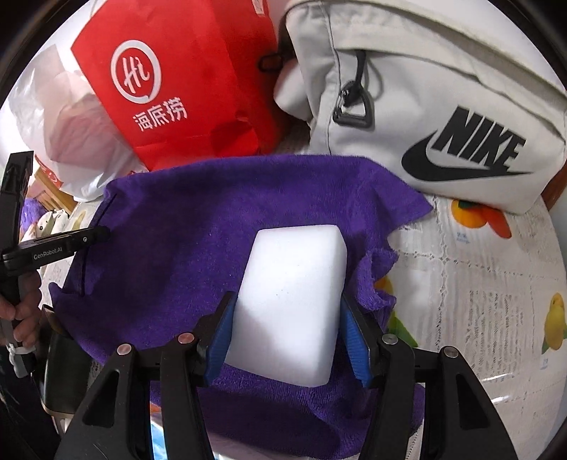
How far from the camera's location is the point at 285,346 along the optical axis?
91mm

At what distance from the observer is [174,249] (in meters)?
0.191

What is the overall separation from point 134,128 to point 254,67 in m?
0.182

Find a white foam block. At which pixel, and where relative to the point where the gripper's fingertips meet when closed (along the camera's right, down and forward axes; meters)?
(294, 301), offset (0.002, -0.008, -0.028)

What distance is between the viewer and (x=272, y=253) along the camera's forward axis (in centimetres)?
11.9

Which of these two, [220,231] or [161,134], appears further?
[161,134]

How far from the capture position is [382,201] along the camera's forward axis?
0.489 ft

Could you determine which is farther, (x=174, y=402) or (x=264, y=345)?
(x=264, y=345)

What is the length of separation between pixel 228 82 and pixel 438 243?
0.229 metres

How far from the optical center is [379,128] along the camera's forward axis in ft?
0.459

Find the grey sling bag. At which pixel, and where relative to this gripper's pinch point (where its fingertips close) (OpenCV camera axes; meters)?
(443,106), offset (0.109, -0.132, -0.026)

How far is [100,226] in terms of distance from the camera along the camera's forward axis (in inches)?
6.89

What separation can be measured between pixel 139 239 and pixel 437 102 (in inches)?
12.27

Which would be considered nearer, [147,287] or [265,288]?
[265,288]

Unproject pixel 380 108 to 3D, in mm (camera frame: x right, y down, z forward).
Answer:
(68, -98, 130)

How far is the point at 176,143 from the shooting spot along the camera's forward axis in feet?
0.726

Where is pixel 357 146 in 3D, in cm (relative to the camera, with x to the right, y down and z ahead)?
(5.6, -7.8, 16.2)

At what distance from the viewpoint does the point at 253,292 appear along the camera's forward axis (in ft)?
0.363

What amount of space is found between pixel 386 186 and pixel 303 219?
0.071m
